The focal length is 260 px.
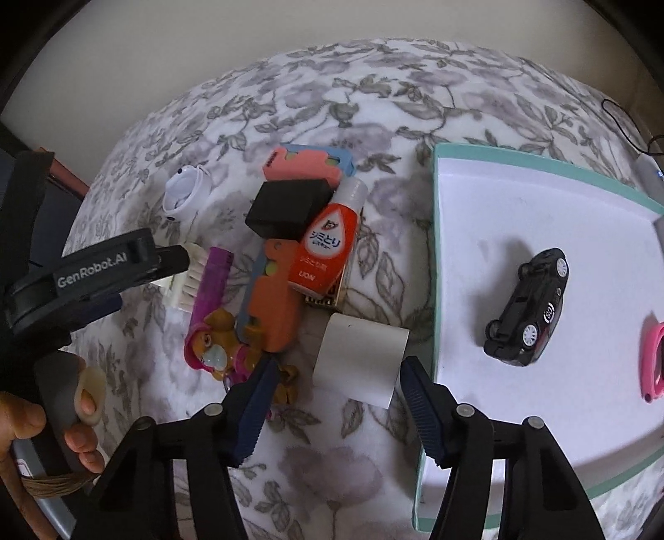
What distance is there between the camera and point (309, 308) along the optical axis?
0.542 ft

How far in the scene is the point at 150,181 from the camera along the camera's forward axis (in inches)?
10.89

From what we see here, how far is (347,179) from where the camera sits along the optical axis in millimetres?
146

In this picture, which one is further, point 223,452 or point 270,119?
point 270,119

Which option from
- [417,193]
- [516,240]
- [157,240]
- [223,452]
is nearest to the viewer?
[223,452]

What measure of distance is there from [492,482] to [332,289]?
162 millimetres

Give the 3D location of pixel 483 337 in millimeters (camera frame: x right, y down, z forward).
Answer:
(86, 26, 131)

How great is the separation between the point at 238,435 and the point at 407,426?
0.103 m

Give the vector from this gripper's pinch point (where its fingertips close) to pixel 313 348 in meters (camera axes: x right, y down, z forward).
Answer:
(-0.015, -0.002, 0.029)

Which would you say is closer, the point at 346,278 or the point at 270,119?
the point at 346,278

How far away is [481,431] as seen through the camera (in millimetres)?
61

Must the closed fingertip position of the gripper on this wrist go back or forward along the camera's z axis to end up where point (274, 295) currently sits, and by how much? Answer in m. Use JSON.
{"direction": "forward", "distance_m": 0.022}

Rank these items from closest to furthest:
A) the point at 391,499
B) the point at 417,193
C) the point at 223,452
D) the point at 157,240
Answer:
the point at 223,452
the point at 391,499
the point at 417,193
the point at 157,240

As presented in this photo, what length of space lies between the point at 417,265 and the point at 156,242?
0.879 ft

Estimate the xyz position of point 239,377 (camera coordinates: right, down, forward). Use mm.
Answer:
(-58, 50, 139)

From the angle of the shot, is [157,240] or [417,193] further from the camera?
[157,240]

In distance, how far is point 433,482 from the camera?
4.53 inches

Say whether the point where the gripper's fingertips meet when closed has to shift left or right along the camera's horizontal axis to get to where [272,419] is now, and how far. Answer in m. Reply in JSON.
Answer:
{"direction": "left", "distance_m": 0.043}

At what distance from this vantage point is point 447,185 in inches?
6.31

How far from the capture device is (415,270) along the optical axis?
0.155 meters

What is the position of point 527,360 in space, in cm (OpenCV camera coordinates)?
(9.3, 3.3, 9.6)

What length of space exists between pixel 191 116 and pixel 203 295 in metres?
0.368

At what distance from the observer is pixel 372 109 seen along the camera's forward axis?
0.657 feet

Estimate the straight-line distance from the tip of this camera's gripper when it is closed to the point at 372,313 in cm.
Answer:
4.1

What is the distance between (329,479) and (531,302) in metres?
0.156

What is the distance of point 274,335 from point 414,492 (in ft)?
0.432

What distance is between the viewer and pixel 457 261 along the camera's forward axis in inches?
5.77
